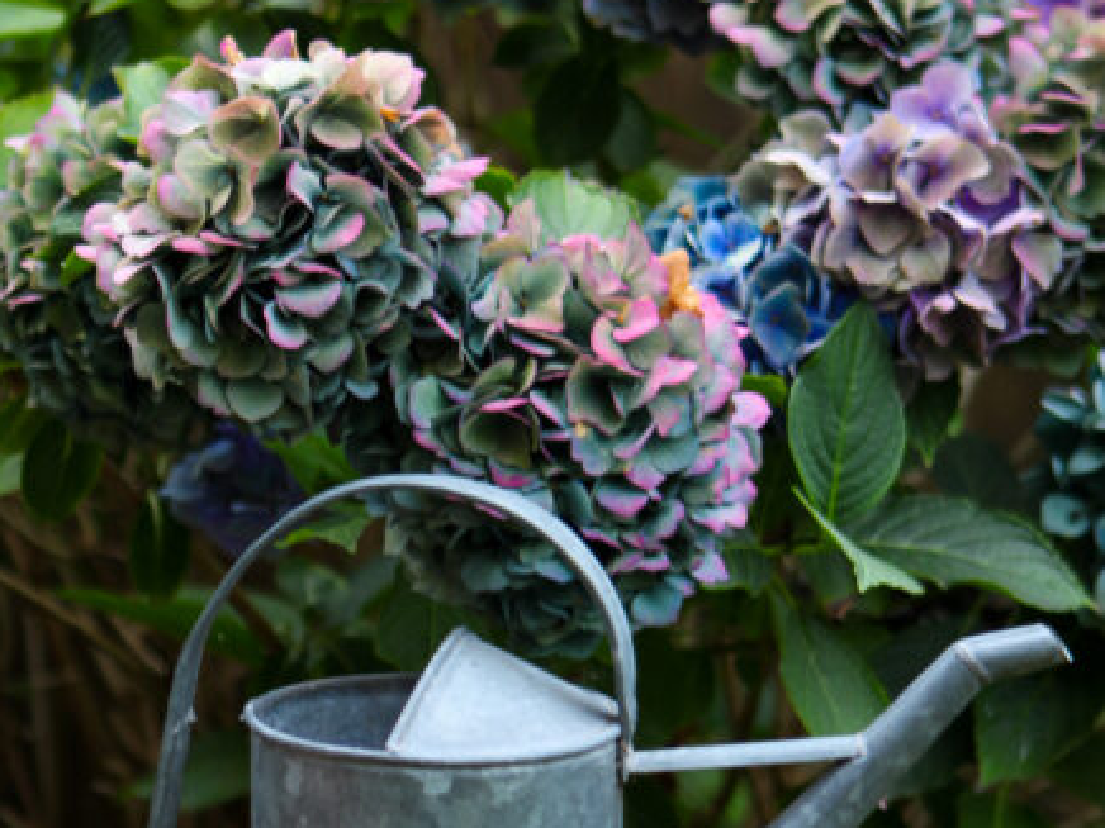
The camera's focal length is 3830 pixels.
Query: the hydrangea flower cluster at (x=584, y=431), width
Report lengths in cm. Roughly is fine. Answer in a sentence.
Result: Width-wise, the hydrangea flower cluster at (x=584, y=431) comes in at 16 cm.
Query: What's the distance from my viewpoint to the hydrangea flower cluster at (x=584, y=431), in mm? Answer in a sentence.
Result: Measured from the camera, the hydrangea flower cluster at (x=584, y=431) is 1700 mm away.
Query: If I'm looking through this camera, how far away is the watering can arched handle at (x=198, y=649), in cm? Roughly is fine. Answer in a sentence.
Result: The watering can arched handle at (x=198, y=649) lies at roughly 173 cm from the camera.
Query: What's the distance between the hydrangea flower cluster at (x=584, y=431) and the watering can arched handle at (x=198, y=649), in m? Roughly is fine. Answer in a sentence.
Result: The hydrangea flower cluster at (x=584, y=431) and the watering can arched handle at (x=198, y=649) are 0.20 m apart.
